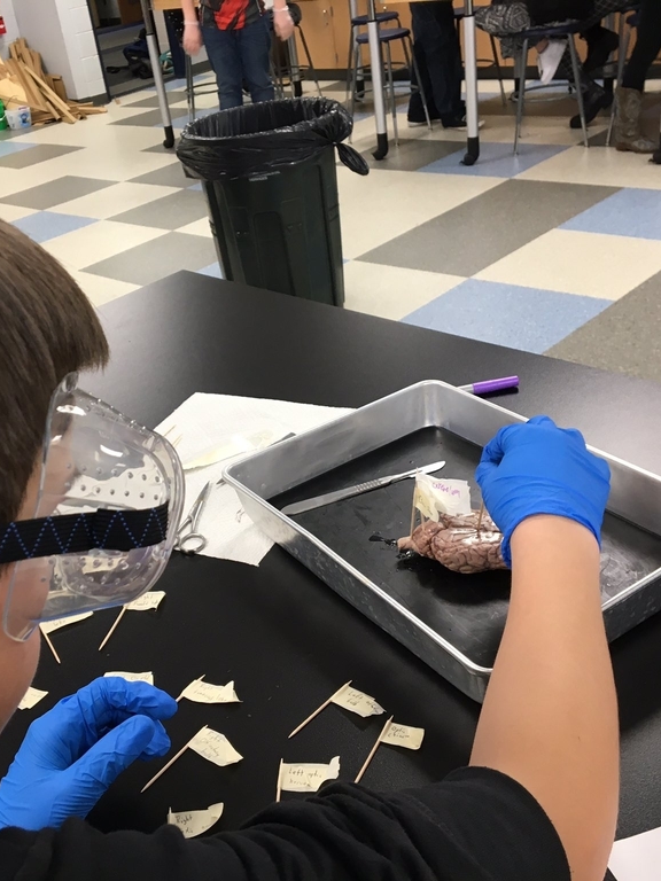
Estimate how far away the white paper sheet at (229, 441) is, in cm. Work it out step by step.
Edge pixels: (172, 412), (350, 412)
Physical span parallel to the image plane ≈ 22.1 cm
Span in pixels = 350 − 172 = 178 px
Focal length ≈ 870 px
Distance = focal length × physical span / span in pixels = 870 × 22.1 / 178 = 108.0 cm
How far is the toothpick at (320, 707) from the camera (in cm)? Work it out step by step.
Edge pixels: (287, 737), (350, 681)
Physical span parallel to the image plane ≈ 6.6 cm
Span in pixels = √((350 − 287)² + (737 − 681)²) = 84 px
Distance = focal length × physical span / span in pixels = 870 × 6.6 / 84 = 68.4 cm
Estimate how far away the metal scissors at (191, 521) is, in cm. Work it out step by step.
Edge pixels: (207, 481), (190, 555)
Physical span parallel to the image plane ≈ 7.9 cm
Span in pixels = √((207 − 190)² + (555 − 481)²) = 76 px
Distance = focal length × physical span / span in pixels = 870 × 7.9 / 76 = 90.4 cm
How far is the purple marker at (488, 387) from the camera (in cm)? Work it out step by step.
Edge pixels: (461, 389), (519, 379)
Physical span parallel to the image plane ≈ 6.8 cm
Span in pixels = √((519 − 461)² + (389 − 379)²) = 59 px
Distance = focal length × physical span / span in pixels = 870 × 6.8 / 59 = 100.3 cm
